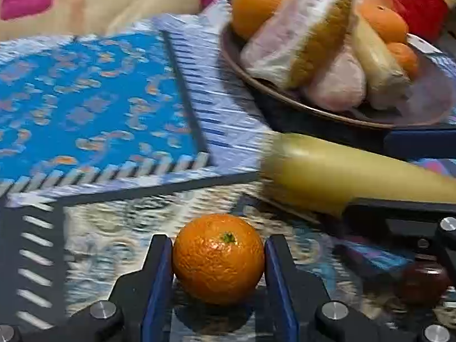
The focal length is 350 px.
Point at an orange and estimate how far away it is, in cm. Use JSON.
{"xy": [218, 259], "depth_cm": 10.8}
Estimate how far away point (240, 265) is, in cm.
10.9
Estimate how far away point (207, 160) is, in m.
0.186
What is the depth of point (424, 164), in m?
0.195
